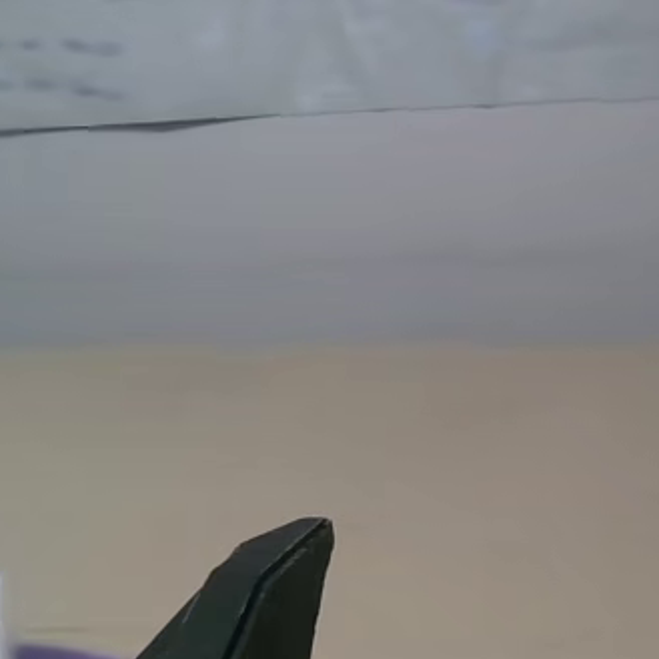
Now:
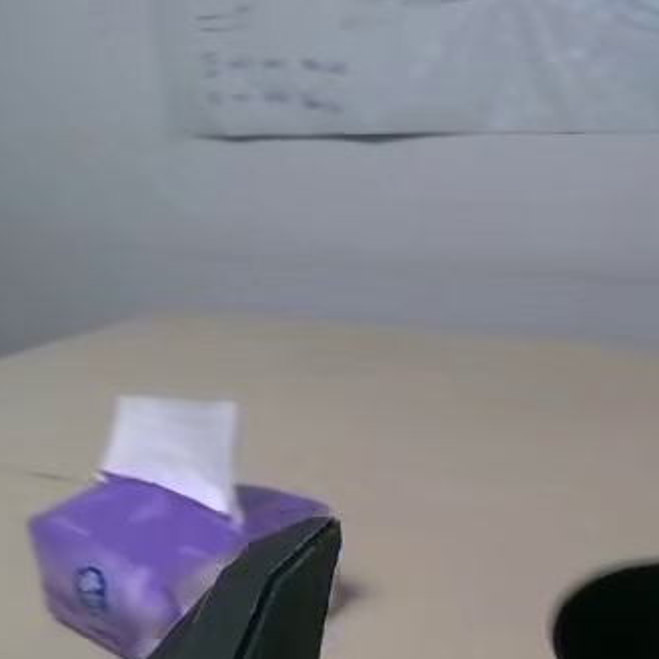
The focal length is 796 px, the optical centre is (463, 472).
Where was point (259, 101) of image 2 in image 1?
[24, 89]
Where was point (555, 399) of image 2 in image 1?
[396, 422]
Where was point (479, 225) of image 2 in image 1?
[295, 214]
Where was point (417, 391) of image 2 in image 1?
[246, 429]
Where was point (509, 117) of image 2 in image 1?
[312, 96]
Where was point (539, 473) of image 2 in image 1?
[387, 528]
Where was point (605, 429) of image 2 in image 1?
[451, 456]
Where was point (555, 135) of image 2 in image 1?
[364, 114]
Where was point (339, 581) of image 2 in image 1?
out of view
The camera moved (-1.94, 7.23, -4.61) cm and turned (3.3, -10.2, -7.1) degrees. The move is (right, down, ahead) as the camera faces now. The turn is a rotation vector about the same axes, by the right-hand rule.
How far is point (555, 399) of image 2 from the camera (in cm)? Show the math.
Same point in image 1: (396, 422)
Lens distortion: small
With the camera's turn undone = (396, 422) rotated by (-3.3, 10.2, 7.1) degrees = (542, 469)
Shift in y = 469 − 399 = 70 px
Pixels from centre = 469 − 472 = -3 px
Depth = (focal length × move down − pixels from centre × move ahead) ÷ shift = (796 × 7.23 − (-3) × (-4.61)) ÷ 70 = (5755.08 − 13.83) ÷ 70 = 5741.25 ÷ 70 = 82.0 cm
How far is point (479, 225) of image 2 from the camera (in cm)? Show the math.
Same point in image 1: (295, 214)
Lens distortion: small
With the camera's turn undone = (295, 214) rotated by (-3.3, 10.2, 7.1) degrees = (469, 258)
Shift in y = 258 − 225 = 33 px
Pixels from centre = 258 − 472 = -214 px
Depth = (focal length × move down − pixels from centre × move ahead) ÷ shift = (796 × 7.23 − (-214) × (-4.61)) ÷ 33 = (5755.08 − 986.54) ÷ 33 = 4768.54 ÷ 33 = 144.5 cm
